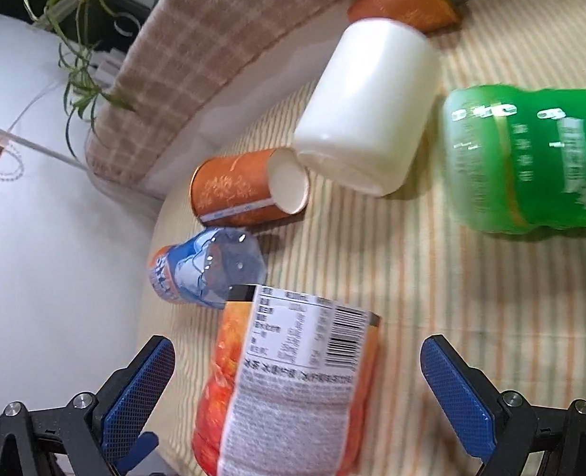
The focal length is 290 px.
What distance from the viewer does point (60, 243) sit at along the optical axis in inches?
16.58

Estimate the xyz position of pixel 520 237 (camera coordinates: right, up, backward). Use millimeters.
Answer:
(111, 2, -112)

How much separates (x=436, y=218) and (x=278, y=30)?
24.2 cm

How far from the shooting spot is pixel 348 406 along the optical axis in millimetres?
108

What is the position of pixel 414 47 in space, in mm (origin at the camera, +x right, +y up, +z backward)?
(68, 110, -130)

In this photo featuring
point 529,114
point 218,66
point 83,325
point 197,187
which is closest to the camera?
point 529,114

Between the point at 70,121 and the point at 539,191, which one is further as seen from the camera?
the point at 70,121

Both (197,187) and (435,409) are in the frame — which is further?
(197,187)

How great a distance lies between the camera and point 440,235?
14.6cm

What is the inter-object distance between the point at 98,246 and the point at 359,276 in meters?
0.521

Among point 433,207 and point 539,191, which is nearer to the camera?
point 539,191

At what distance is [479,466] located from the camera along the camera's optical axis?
0.276ft

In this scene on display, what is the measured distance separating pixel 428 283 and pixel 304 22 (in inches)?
10.41

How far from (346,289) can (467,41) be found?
217 millimetres

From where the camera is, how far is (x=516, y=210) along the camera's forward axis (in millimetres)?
82

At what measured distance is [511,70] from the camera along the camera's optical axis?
0.130 meters

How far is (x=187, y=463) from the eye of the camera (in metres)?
0.236

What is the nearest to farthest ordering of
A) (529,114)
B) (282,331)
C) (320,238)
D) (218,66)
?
1. (529,114)
2. (282,331)
3. (320,238)
4. (218,66)

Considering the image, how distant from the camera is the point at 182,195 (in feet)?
1.539

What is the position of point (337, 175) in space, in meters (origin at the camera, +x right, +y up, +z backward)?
(0.027, 0.038, -0.175)

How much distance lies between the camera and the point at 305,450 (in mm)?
94

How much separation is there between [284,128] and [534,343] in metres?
0.297

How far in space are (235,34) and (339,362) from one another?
1.016 feet
